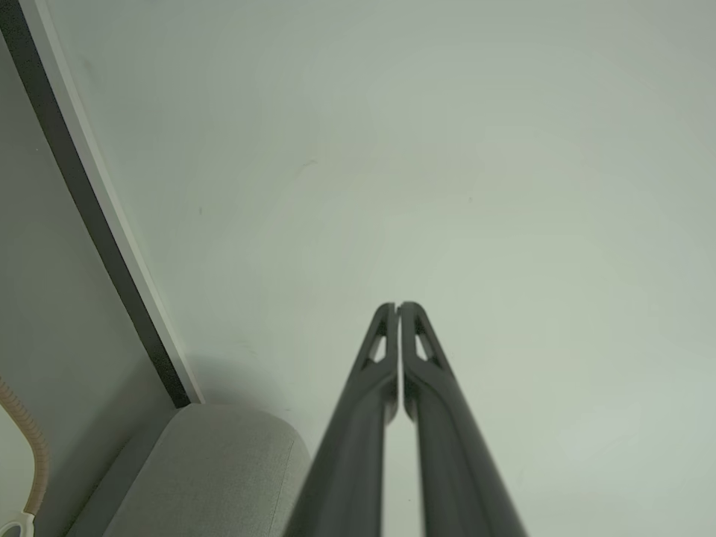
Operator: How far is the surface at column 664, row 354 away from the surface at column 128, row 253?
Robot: 100.8cm.
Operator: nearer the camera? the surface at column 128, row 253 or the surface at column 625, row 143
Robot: The surface at column 625, row 143.
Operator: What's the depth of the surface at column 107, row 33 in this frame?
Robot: 47.1cm.
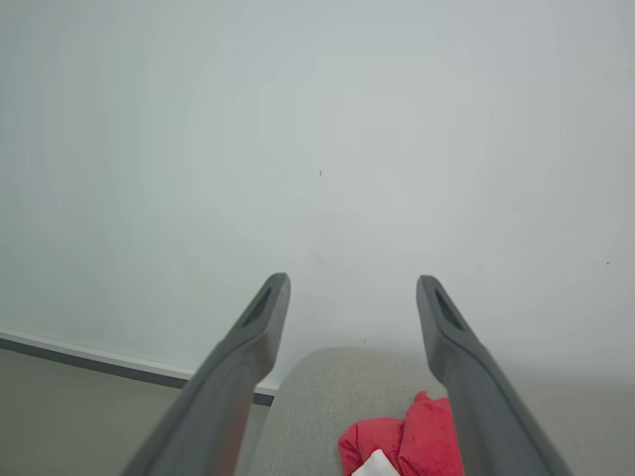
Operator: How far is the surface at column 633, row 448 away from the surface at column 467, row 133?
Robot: 53.0cm.
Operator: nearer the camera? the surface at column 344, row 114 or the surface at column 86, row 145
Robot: The surface at column 344, row 114.
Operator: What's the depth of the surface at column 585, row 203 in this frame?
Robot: 48.3cm.
